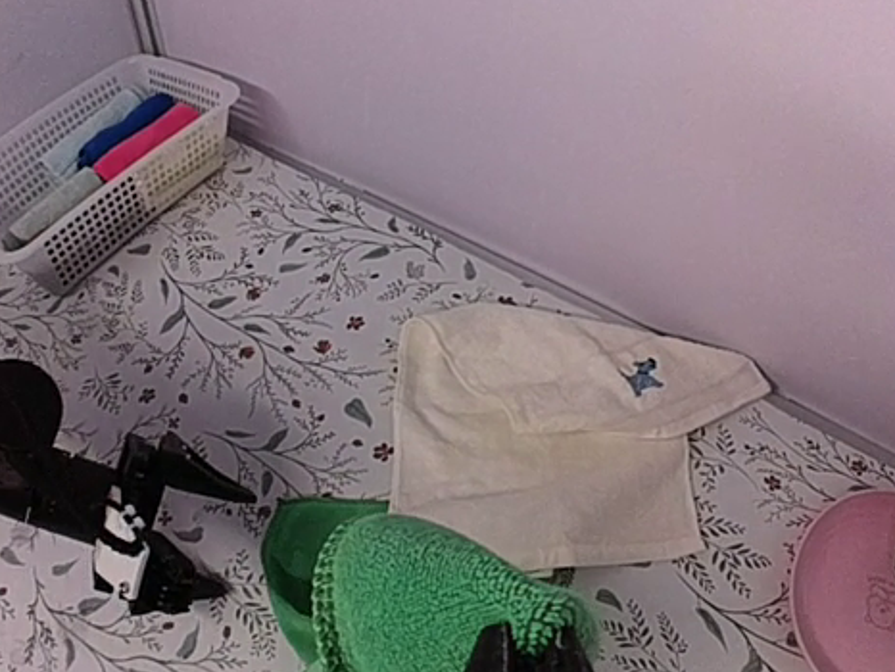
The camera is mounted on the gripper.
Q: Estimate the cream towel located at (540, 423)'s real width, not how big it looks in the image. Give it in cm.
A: 24.9 centimeters
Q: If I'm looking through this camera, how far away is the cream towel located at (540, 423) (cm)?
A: 51.3 centimeters
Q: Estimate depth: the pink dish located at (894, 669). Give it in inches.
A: 15.8 inches
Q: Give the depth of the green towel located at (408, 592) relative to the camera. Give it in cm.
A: 10.6 centimeters
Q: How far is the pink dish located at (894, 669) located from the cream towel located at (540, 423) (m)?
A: 0.354 meters
